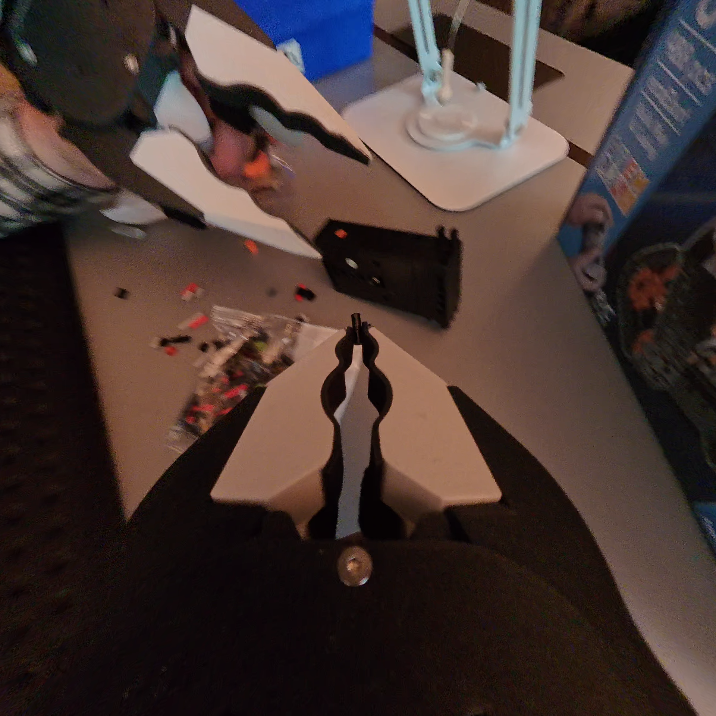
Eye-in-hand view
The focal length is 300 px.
Tell me how far into the scene the table at pixel (503, 387) sits, measured from the camera.
[A] 21.9 cm
[B] 4.1 cm
[C] 12.5 cm
[D] 7.1 cm
Answer: [A] 21.9 cm
Tell me how far into the scene the spot at (537, 116) sits, measured from the camera.
[A] 34.4 cm
[B] 52.1 cm
[C] 79.0 cm
Answer: [A] 34.4 cm
Tell me how far into the scene the spot at (134, 341) sits, measured from the camera.
[A] 16.8 cm
[B] 41.8 cm
[C] 26.5 cm
[D] 10.7 cm
Answer: [C] 26.5 cm
Tell me how far into the scene the spot at (496, 276) sits, measured from the camera.
[A] 2.6 cm
[B] 5.6 cm
[C] 25.9 cm
[D] 12.0 cm
Answer: [C] 25.9 cm
